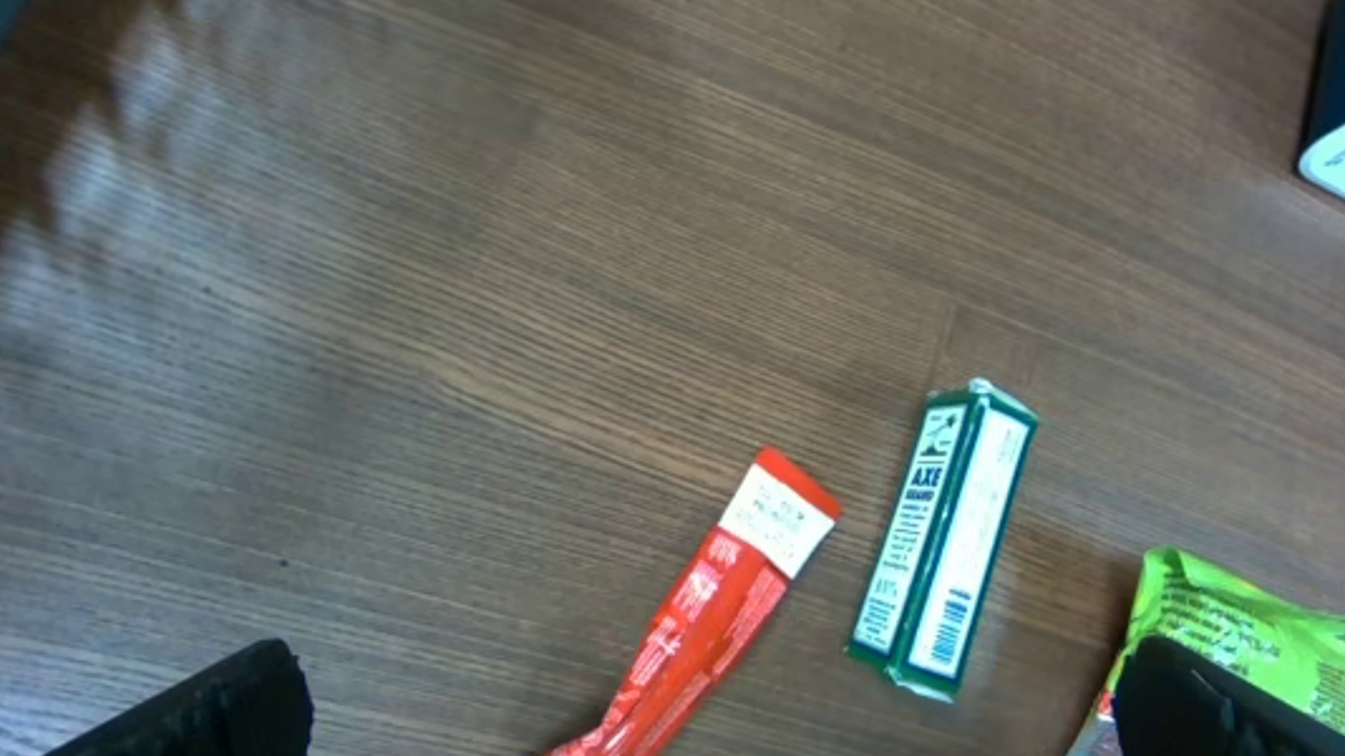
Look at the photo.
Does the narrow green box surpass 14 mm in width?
yes

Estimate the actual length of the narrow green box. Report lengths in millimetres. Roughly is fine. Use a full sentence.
The longest visible dimension of the narrow green box is 99 mm.

